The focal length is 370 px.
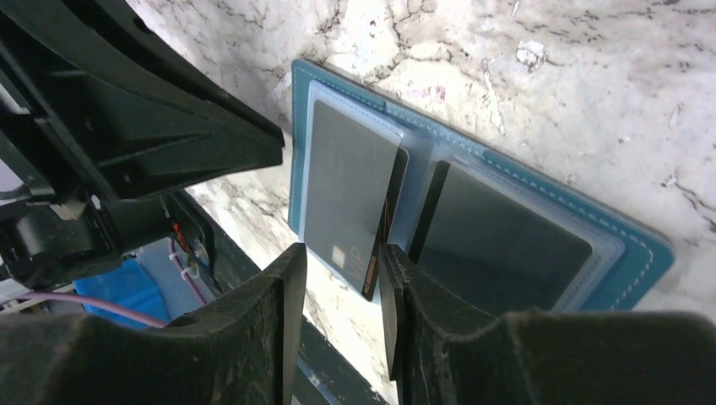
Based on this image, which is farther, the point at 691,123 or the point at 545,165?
the point at 545,165

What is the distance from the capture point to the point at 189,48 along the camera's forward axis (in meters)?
0.254

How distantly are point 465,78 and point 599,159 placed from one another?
4.7cm

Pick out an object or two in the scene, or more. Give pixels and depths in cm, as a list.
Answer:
- credit card (387, 221): 15.2 cm

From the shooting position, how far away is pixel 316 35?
160 mm

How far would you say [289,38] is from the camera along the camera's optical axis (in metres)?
0.175

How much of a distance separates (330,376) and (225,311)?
23.1 cm

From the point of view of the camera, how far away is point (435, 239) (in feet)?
0.449

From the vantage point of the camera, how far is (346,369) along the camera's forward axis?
0.257m

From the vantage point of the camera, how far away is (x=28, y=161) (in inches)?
5.68

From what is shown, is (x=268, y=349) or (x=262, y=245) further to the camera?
(x=262, y=245)

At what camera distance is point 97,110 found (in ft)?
0.491

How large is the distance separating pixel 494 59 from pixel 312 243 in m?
0.130

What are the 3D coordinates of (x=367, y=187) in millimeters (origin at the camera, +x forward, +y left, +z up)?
(153, -3, 7)

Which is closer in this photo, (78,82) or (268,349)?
(268,349)

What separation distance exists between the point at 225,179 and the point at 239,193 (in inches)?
0.86

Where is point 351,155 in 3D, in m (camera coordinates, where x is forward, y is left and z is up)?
(0.153, 0.004, 0.021)

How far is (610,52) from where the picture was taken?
8.9 centimetres
